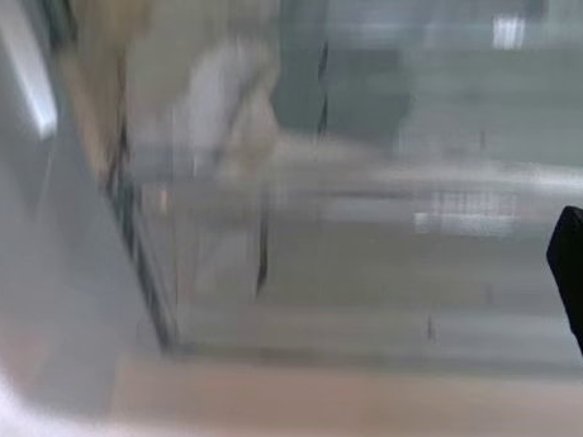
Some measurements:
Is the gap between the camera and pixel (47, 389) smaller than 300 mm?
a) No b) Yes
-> b
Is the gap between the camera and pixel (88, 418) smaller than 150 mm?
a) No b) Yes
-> a
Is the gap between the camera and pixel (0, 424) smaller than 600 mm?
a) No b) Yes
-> b
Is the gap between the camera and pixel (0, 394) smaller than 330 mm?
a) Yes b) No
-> a
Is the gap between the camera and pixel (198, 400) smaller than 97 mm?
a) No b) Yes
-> a
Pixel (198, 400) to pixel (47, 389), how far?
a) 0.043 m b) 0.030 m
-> a
